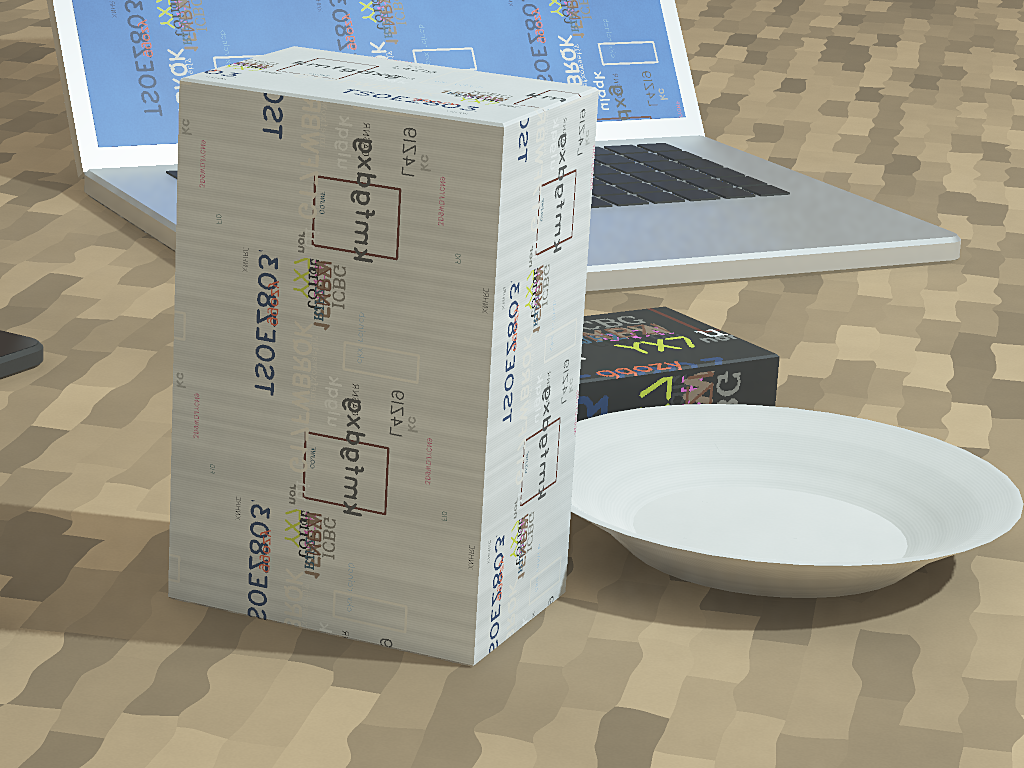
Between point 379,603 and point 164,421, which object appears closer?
point 379,603

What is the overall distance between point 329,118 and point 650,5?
699 millimetres

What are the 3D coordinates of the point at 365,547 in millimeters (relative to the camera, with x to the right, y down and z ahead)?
(-40, 44, 740)

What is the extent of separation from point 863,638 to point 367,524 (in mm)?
146

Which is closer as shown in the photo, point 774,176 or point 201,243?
point 201,243

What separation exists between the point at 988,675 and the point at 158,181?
22.51 inches

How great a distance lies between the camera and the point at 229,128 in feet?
2.38

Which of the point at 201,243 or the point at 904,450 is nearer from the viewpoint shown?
the point at 201,243

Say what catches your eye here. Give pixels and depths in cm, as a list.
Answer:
- box (378,346): 72.3 cm

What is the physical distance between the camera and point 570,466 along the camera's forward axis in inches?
30.62

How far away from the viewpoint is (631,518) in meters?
0.84

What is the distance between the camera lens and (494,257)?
0.70 m

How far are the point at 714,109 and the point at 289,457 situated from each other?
80.9 cm

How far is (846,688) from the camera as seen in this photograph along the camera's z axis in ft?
2.42

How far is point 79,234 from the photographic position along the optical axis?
3.821ft

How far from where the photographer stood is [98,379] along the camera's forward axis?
96.7 cm

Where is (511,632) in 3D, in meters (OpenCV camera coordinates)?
(0.000, 0.069, 0.757)

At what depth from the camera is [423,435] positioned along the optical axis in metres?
0.72
